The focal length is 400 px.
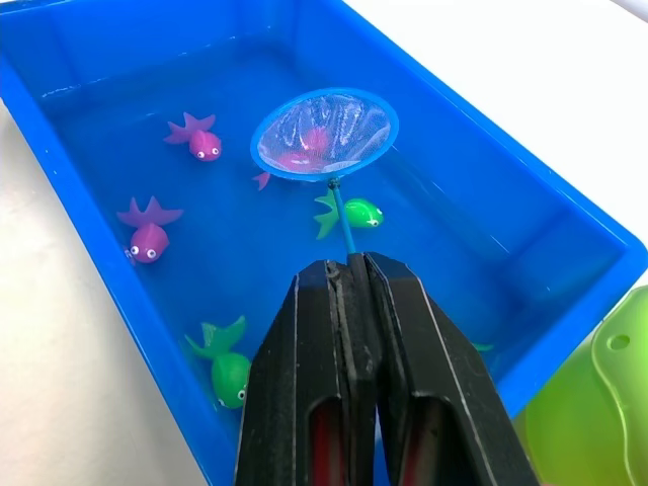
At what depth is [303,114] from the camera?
0.207m

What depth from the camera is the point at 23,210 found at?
0.736 ft

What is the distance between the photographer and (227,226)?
8.67 inches

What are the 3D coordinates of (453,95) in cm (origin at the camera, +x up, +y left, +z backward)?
(7.8, -7.0, -21.4)

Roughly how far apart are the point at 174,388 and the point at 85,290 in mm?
117

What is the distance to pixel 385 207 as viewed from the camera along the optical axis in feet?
0.809

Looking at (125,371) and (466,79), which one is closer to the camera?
(125,371)

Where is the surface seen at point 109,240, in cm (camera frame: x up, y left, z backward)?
(0.0, 7.8, -14.2)

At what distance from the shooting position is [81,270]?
20.9cm

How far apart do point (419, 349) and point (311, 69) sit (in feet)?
0.859

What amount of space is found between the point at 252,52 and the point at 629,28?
1.460 ft

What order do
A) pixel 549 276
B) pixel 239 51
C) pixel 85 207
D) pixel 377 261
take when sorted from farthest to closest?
pixel 239 51
pixel 549 276
pixel 85 207
pixel 377 261

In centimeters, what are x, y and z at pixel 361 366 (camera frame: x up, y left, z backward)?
(-2.0, -0.6, -6.2)

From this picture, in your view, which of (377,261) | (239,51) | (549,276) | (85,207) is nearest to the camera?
(377,261)

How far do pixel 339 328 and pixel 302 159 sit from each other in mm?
142

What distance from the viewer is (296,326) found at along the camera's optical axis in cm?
6.6

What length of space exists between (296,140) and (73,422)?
167mm

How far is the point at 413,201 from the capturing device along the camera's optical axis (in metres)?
0.249

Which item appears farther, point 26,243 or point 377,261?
point 26,243

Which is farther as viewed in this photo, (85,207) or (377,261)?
(85,207)

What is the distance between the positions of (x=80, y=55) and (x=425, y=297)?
25.3 cm

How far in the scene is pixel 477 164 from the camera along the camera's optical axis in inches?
8.38

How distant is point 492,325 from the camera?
0.703 feet
